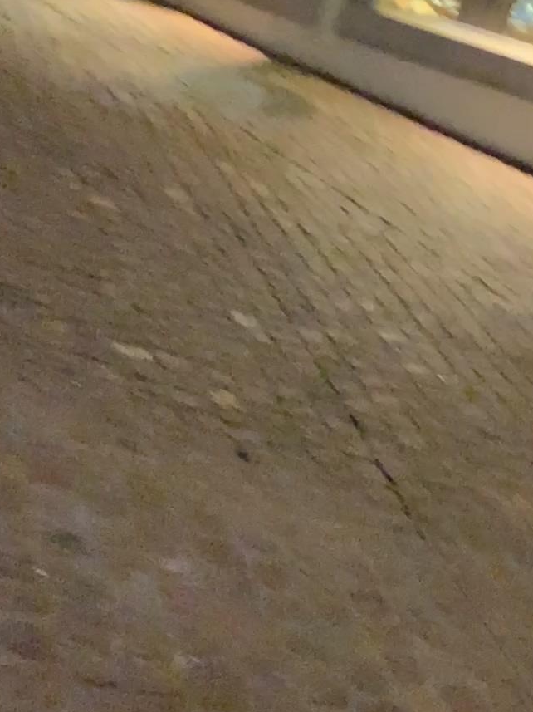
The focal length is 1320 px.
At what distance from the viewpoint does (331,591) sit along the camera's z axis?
261 centimetres

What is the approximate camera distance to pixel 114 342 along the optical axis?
339 cm

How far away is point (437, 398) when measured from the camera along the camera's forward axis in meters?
3.83

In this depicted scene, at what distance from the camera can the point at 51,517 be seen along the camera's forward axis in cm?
250

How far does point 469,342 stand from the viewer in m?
4.39

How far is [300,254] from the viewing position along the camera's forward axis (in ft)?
15.2

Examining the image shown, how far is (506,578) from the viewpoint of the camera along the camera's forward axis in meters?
2.94

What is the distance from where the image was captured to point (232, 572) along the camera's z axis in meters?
2.54

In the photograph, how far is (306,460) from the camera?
314 cm
